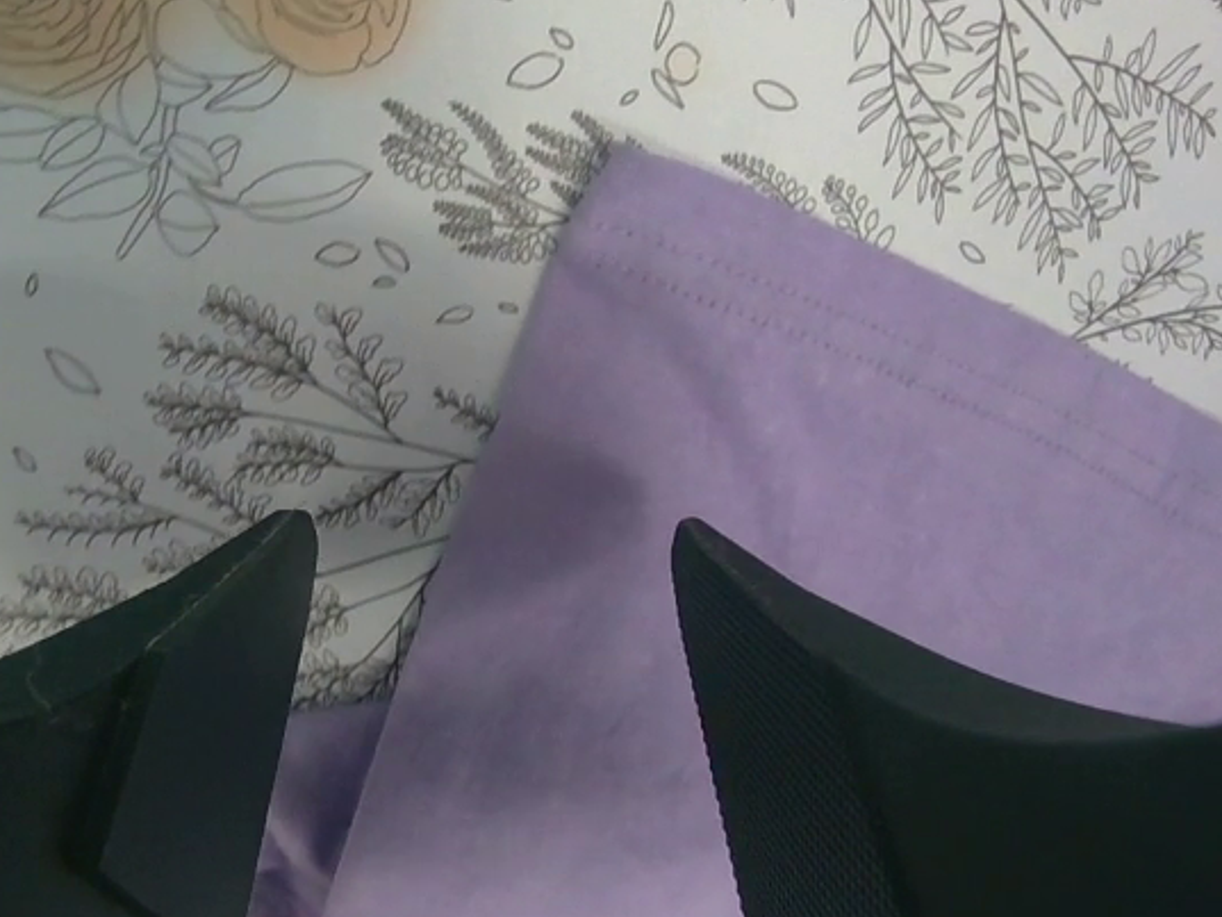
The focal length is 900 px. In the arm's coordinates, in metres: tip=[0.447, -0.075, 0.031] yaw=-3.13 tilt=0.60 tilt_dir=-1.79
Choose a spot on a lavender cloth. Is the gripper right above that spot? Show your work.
Lavender cloth: at (950, 469)
Where the gripper would land: (476, 508)
Gap right in the picture ≈ 0.091 m
Gap up in the picture ≈ 0.004 m
Picture right, in the arm's axes = (cos(yaw), sin(yaw)) = (cos(-3.13), sin(-3.13)) = (-1.000, -0.012)
Picture up, in the arm's axes = (-sin(yaw), cos(yaw)) = (0.012, -1.000)
Move = gap right × picture right + gap up × picture up = 0.091 × (-1.000, -0.012) + 0.004 × (0.012, -1.000) = (-0.091, -0.005) m
Goal = tip + move = (0.447, -0.075) + (-0.091, -0.005) = (0.356, -0.080) m
Length of the move = √((-0.091)² + (-0.005)²) = 0.091 m
Lined up (within 0.02 m)? 0.091 ≥ 0.02, so no
